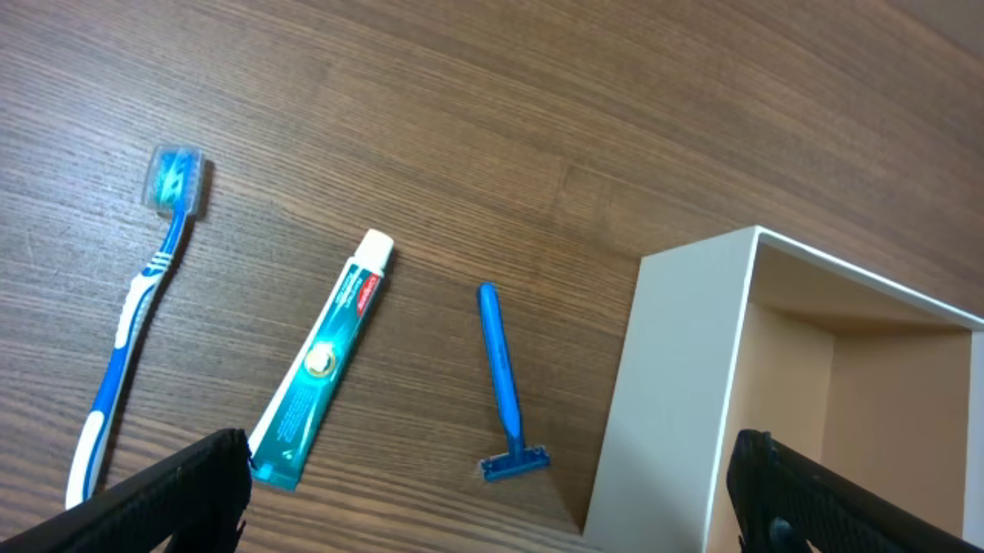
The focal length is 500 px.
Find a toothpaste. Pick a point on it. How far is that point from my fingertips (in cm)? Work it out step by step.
Where the fingertips would meet: pixel (487, 454), depth ≈ 9.5 cm
Toothpaste: pixel (282, 438), depth ≈ 25.8 cm
Forward = object depth − fingertip depth = 25.8 − 9.5 = 16.3 cm
Right of the fingertips ≈ -10.8 cm
Down from the fingertips ≈ 5.0 cm
Distance = √(forward² + right² + down²) = √(16.3² + (-10.8)² + 5.0²) = 20.2 cm
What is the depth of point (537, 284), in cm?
32.0
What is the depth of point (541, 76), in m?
0.343
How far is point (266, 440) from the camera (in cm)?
25.6
